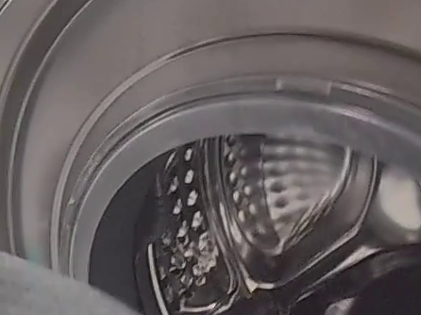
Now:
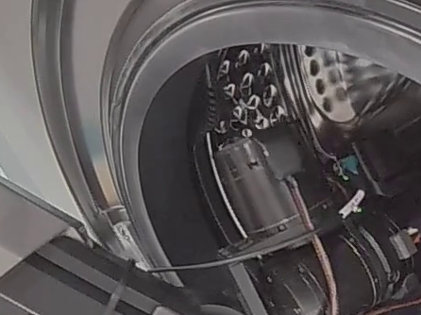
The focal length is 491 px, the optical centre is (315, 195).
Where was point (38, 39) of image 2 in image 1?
out of view
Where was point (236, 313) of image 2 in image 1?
moved
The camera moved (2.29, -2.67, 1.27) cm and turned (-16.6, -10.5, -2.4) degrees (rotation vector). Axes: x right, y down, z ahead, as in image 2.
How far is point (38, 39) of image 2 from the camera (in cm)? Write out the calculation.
Same point in image 1: out of view, so can't triangulate
Estimated depth ≈ 26.2 cm
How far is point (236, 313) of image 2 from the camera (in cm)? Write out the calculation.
Same point in image 1: it moved, so can't triangulate
Estimated depth ≈ 26.0 cm
